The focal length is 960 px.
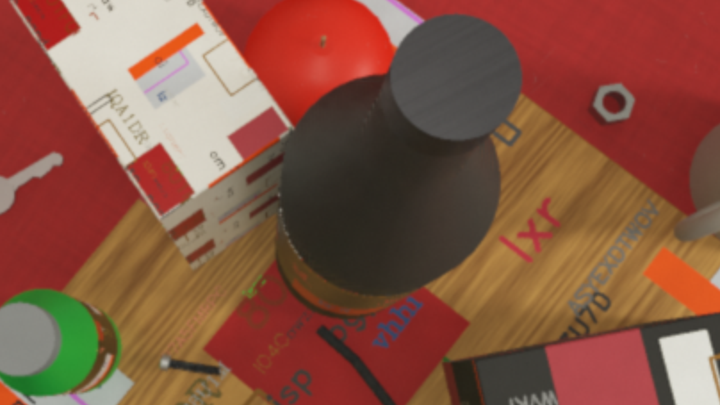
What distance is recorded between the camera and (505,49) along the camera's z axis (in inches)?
9.06

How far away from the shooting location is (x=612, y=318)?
530mm

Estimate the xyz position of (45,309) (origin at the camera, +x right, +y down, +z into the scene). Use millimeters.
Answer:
(-134, 46, 396)

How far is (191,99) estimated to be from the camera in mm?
355

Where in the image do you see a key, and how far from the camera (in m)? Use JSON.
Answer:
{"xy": [8, 188], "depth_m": 0.507}

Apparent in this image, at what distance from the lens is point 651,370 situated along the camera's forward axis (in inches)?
17.58

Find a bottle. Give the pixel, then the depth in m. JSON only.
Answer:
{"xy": [52, 345], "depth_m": 0.377}

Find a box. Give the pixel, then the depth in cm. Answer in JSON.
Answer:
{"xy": [163, 88], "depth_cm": 35.5}

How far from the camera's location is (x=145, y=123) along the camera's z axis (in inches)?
13.84

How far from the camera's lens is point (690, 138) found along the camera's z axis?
55.3cm

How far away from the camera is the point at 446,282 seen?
52.5cm

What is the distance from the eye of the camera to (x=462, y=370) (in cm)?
46.8

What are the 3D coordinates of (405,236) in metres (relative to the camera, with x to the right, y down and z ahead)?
(0.014, 0.011, 0.306)
